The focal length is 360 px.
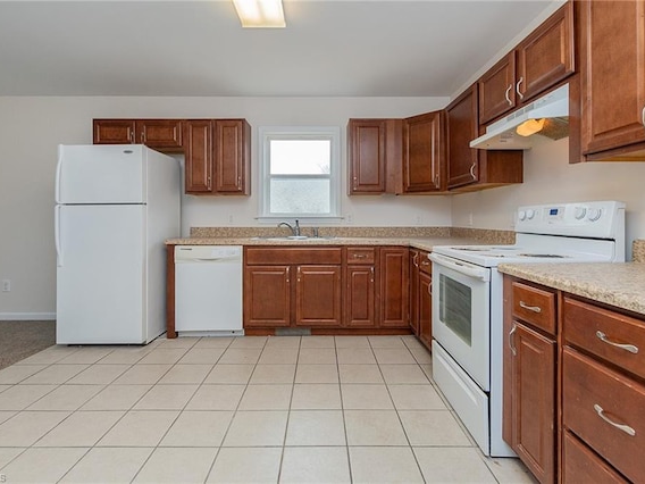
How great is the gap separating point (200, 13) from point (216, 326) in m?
2.49

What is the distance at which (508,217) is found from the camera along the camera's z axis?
2809 millimetres

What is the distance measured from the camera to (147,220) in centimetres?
307

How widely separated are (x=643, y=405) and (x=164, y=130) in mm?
3837

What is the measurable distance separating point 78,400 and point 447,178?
315 cm

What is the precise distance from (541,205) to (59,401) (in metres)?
3.21

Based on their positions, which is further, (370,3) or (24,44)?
(24,44)

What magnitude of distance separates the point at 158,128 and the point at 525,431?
3699 millimetres

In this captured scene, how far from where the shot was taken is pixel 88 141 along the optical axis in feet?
12.6

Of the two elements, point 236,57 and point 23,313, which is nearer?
point 236,57

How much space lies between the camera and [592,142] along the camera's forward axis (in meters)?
1.48

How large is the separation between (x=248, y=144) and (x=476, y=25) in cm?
226

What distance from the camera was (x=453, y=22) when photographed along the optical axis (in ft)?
8.09

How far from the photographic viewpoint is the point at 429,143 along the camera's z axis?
10.8ft

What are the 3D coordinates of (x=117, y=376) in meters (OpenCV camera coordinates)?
(-1.42, 0.93, 2.46)

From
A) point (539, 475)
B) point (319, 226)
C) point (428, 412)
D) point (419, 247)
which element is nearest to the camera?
point (539, 475)

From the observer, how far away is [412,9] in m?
2.32

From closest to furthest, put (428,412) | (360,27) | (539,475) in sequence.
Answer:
(539,475) → (428,412) → (360,27)

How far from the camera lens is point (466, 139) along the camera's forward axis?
109 inches

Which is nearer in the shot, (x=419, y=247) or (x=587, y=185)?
(x=587, y=185)

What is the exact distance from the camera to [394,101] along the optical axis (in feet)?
12.8

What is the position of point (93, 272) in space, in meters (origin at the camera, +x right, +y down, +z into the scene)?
(-1.94, 0.26, 3.02)

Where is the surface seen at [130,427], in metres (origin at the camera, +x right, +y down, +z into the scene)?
(-0.99, 0.96, 1.83)
